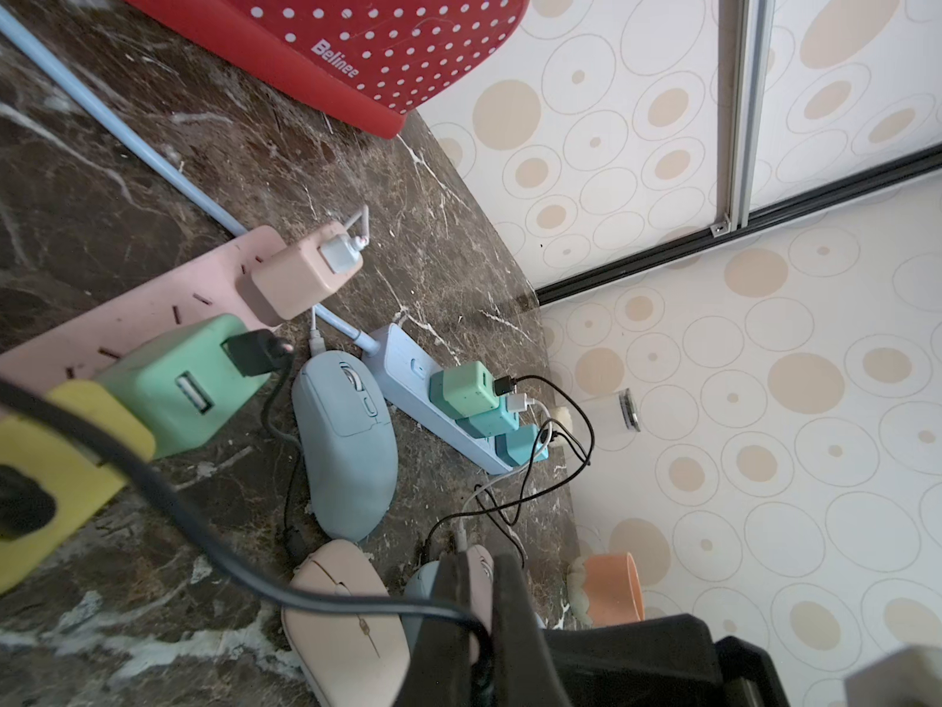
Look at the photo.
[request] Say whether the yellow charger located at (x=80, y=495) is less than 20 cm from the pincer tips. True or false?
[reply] True
